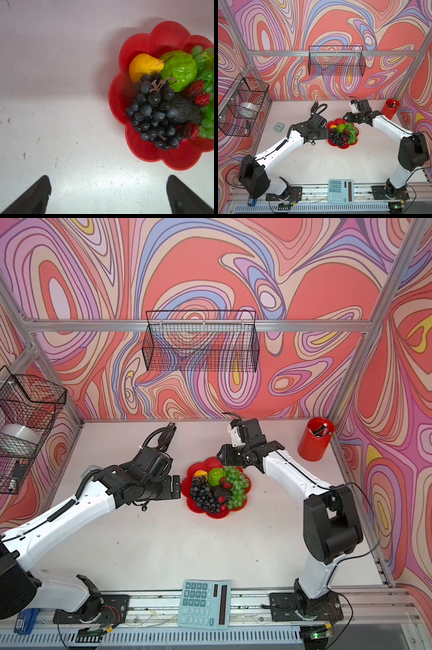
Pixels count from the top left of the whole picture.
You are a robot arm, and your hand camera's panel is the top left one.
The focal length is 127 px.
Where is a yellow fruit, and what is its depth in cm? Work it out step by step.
Location: (143, 65)
Endpoints: (140, 54), (148, 74)
Size in the image = sqrt((148 - 140)**2 + (74 - 54)**2) = 22 px
True size ~ 3.9 cm
Distance from the camera = focal length * true size / size in the image = 127 * 3.9 / 22 = 22.5 cm
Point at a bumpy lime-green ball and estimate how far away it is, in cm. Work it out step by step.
Location: (179, 68)
Endpoints: (166, 53), (190, 82)
Size in the image = sqrt((190 - 166)**2 + (82 - 53)**2) = 38 px
True size ~ 6.5 cm
Distance from the camera = focal length * true size / size in the image = 127 * 6.5 / 38 = 21.7 cm
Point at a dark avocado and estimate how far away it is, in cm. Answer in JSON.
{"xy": [184, 112], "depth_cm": 22.9}
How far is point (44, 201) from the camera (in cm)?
8.8
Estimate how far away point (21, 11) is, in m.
0.234
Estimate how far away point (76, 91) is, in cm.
24.9
